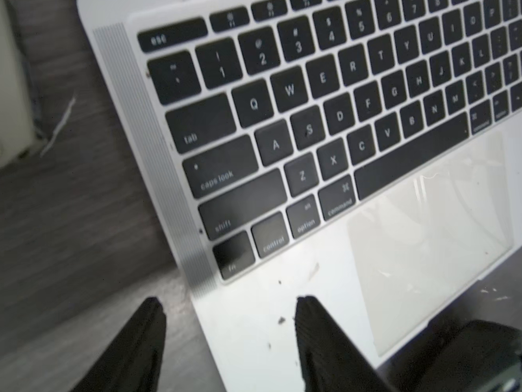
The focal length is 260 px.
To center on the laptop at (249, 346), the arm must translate right.
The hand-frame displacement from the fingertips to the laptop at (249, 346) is 11 mm right, 39 mm down and 12 mm forward.
